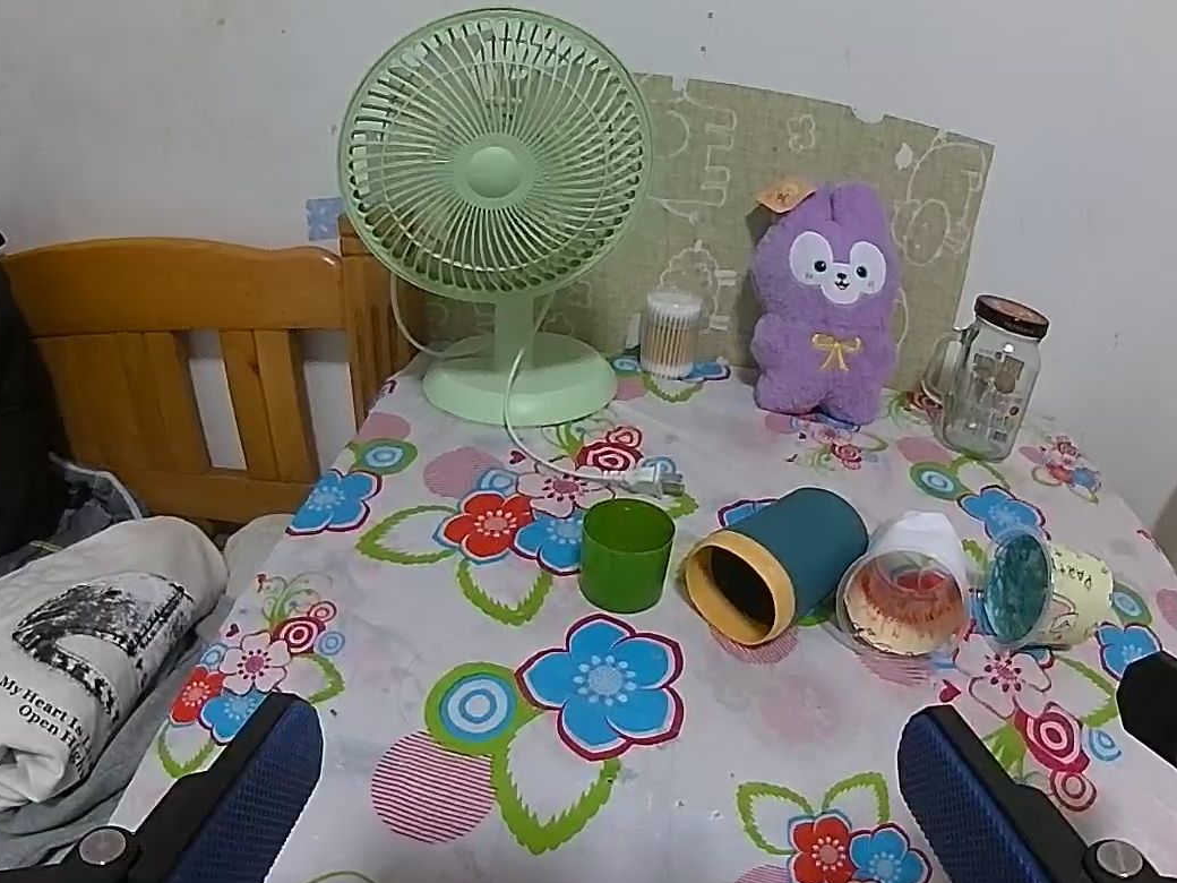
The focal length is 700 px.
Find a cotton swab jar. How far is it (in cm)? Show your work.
Position in the image: (670, 334)
Endpoints: (660, 377), (681, 291)
Size in pixels = √((681 − 660)² + (377 − 291)²) = 89 px
True size ≈ 8.7 cm
Depth = focal length × true size ÷ size in pixels = 700 × 8.7 ÷ 89 = 68.4 cm
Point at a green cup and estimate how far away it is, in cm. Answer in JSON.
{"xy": [625, 555], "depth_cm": 37.2}
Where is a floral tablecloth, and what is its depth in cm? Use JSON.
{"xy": [623, 843], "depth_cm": 27.4}
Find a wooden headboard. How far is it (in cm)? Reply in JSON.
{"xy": [181, 357], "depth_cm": 71.4}
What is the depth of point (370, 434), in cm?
54.2
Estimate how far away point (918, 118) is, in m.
0.555
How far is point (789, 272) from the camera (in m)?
0.584
